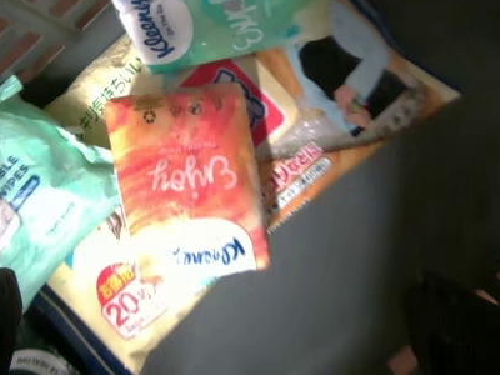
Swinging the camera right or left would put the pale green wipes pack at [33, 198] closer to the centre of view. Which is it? left
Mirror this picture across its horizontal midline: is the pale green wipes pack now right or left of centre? left
